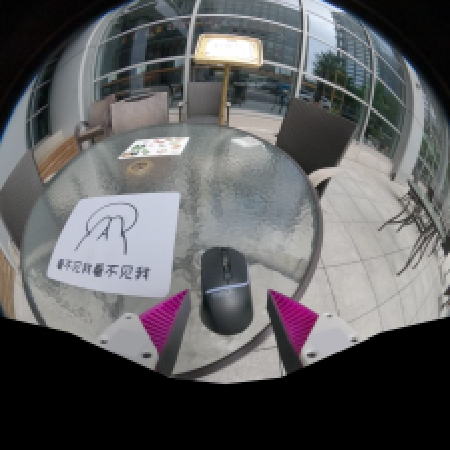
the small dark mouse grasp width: 5 cm
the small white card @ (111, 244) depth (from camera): 24 cm
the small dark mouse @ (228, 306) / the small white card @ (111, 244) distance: 21 cm
